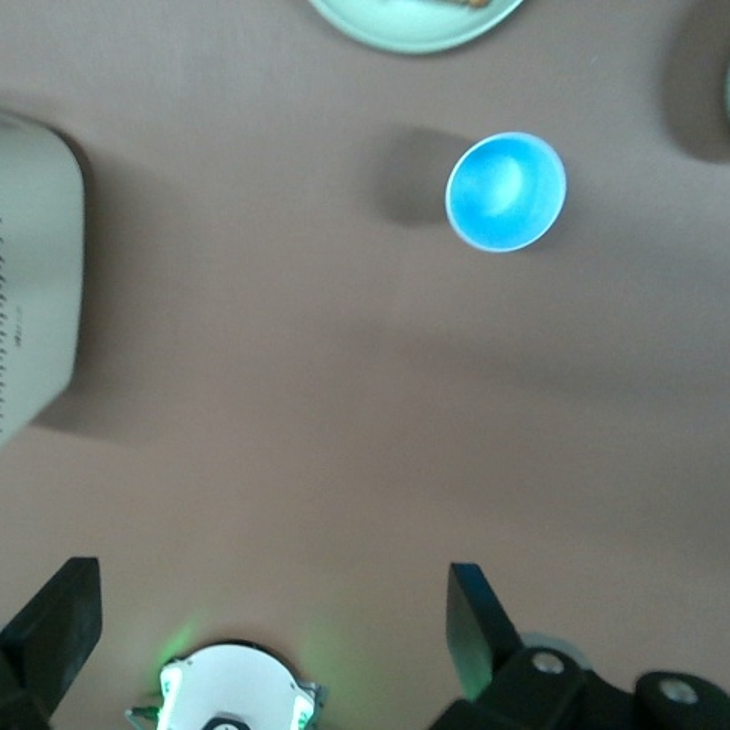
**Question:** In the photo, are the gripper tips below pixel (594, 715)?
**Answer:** No.

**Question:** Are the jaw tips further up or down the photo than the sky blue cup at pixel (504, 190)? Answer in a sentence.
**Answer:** The jaw tips are further down in the photo.

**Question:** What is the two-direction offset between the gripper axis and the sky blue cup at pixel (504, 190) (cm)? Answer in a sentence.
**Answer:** Translate 16.1 centimeters right and 17.8 centimeters up.

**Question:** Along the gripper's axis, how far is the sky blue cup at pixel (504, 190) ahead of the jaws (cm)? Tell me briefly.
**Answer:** 31.5 centimeters from the fingertips.

